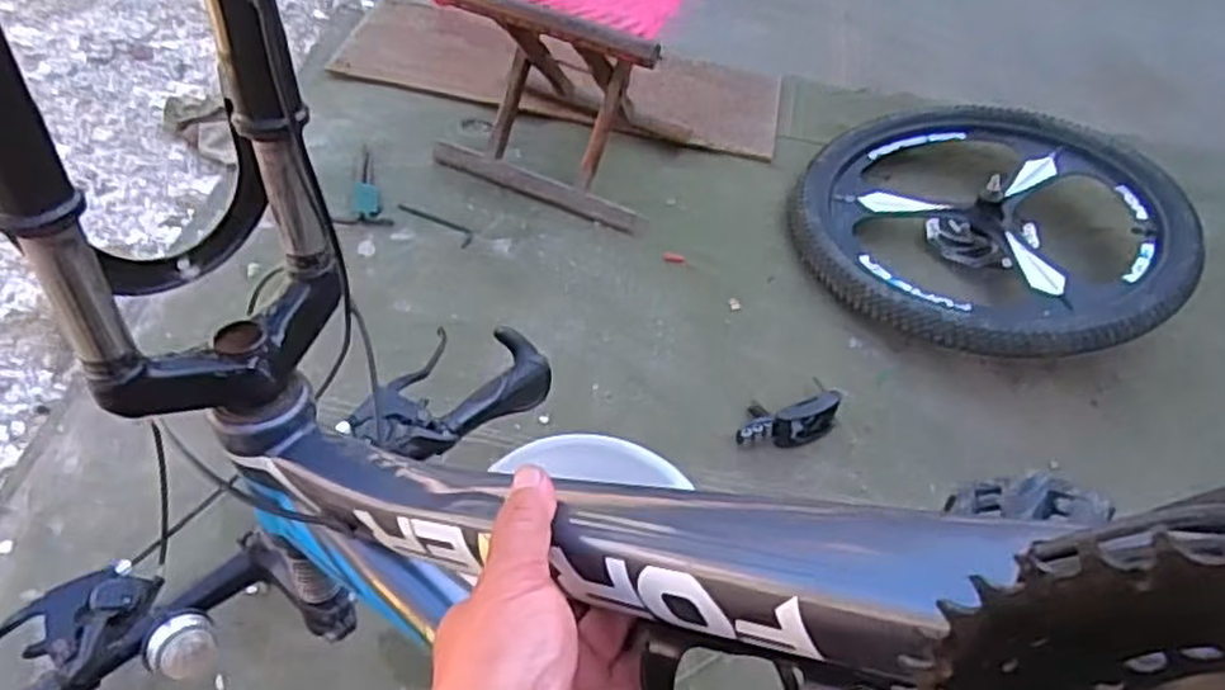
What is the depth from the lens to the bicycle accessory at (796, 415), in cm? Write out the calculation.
Opposite edges: (735, 437), (843, 399)
Physical size across the view ~ 13.5 cm
Size in the image = sqrt((843 - 735)**2 + (437 - 399)**2) = 114 px
Focal length ~ 880 px
Distance from the camera = focal length * physical size / size in the image = 880 * 13.5 / 114 = 104.2 cm
